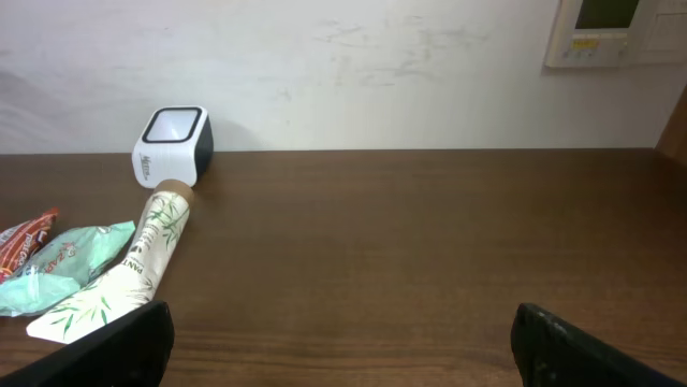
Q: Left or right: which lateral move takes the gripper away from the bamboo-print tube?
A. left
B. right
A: B
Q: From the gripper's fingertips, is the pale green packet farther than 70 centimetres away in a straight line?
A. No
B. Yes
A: A
